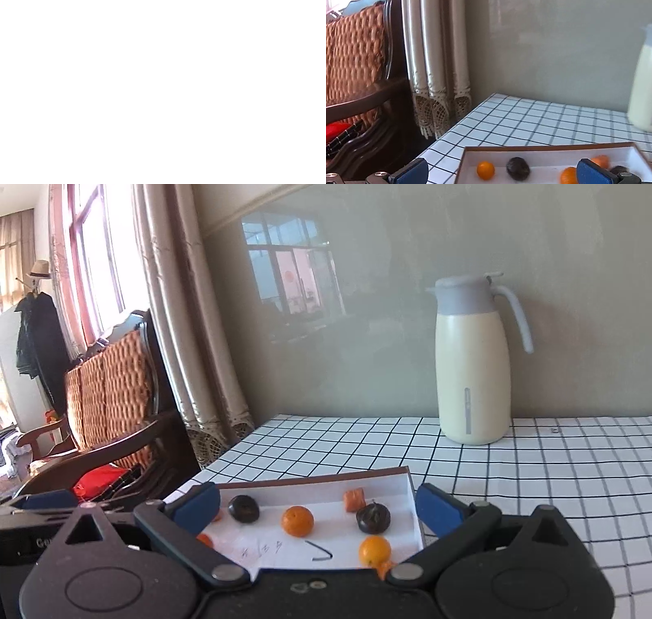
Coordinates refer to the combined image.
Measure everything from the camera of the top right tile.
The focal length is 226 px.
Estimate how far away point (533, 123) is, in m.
0.57
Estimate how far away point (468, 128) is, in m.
0.55
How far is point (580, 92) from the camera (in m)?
0.66
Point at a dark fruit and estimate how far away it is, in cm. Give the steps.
Position in the image: (517, 168)
Edges: (510, 158), (525, 180)
Size in the image = √((525 - 510)² + (180 - 158)²) = 27 px
Actual size ≈ 4.6 cm
Distance from the camera = focal length · actual size / size in the image = 226 · 4.6 / 27 = 38.5 cm
